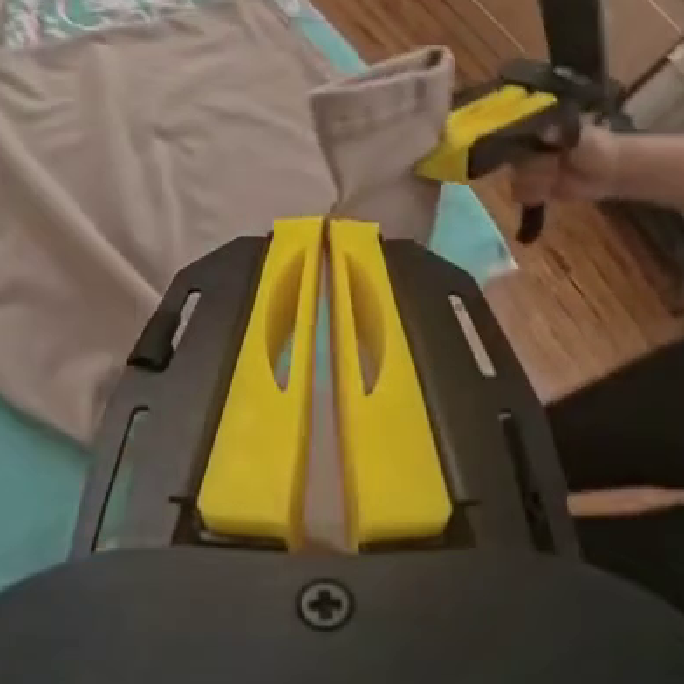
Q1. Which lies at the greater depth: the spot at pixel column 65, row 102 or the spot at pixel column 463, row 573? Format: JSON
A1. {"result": "spot at pixel column 65, row 102"}

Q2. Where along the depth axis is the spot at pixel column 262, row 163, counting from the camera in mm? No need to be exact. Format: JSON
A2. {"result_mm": 564}

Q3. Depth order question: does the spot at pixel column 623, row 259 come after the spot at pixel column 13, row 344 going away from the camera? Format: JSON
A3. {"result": true}

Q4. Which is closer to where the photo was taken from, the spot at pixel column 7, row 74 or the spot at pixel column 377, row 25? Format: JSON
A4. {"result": "spot at pixel column 7, row 74"}

